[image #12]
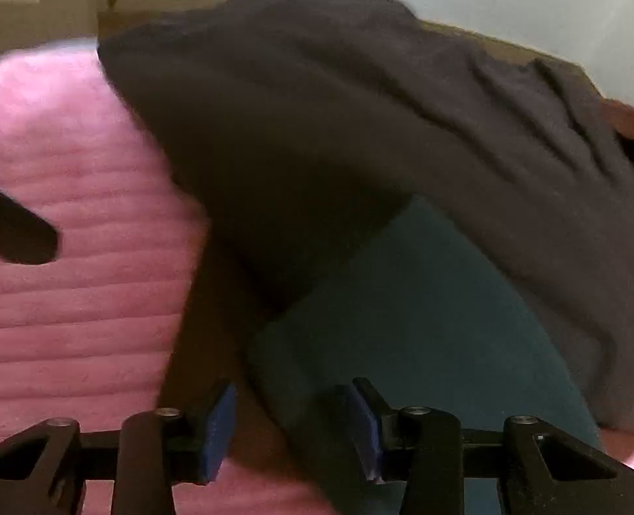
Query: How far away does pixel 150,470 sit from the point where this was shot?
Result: 7.0 cm
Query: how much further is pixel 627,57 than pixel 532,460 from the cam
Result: 121.2 cm
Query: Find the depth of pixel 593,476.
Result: 7.1 cm
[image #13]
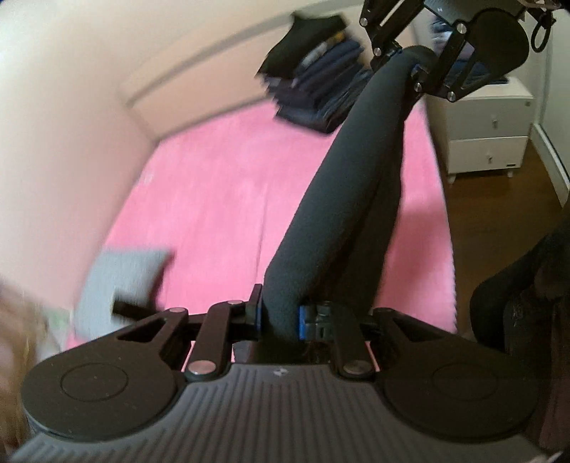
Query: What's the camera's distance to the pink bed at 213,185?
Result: 95.4 cm
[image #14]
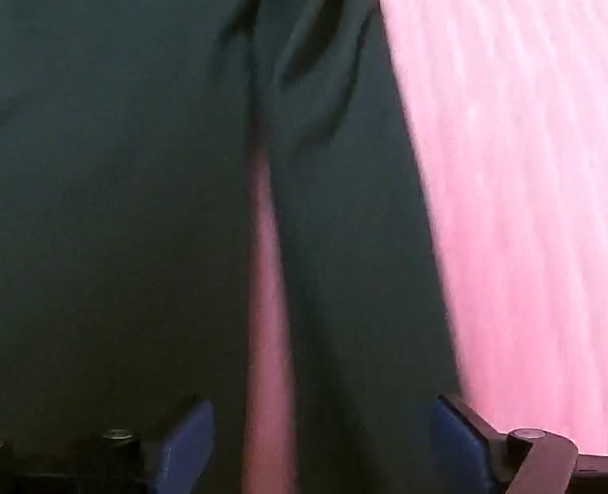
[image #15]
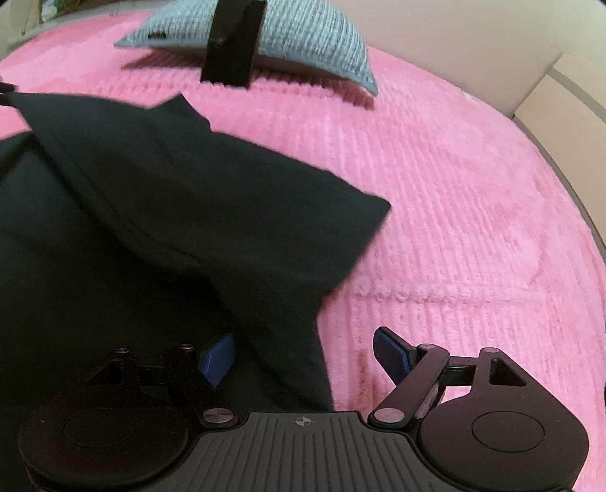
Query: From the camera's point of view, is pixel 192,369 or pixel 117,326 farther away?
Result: pixel 117,326
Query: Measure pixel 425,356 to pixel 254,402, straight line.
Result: 7.3 cm
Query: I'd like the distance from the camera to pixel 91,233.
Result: 13.0 cm
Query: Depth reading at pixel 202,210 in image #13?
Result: 90.1 cm
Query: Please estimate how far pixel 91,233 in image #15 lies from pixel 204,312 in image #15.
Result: 8.0 cm
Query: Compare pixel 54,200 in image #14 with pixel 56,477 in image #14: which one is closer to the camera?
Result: pixel 56,477 in image #14
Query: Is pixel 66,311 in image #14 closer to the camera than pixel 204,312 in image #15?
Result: no
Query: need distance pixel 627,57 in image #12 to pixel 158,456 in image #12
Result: 175.5 cm
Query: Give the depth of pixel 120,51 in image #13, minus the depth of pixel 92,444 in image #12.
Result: 89.0 cm
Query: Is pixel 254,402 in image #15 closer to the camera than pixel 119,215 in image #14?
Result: yes
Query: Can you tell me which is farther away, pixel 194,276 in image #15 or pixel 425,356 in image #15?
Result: pixel 194,276 in image #15
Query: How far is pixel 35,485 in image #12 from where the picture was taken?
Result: 5.9 cm
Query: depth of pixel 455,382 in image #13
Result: 5.0 cm
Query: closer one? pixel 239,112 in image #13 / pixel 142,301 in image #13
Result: pixel 142,301 in image #13
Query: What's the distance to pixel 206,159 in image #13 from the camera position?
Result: 108.8 cm
